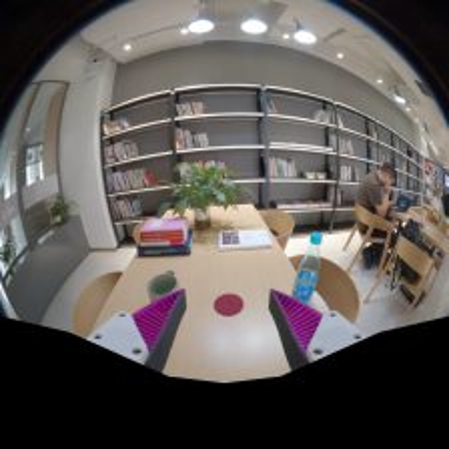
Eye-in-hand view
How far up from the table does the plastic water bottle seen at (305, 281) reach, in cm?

Around 21.6 cm

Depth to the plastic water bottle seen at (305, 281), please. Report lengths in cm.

Around 40.5 cm

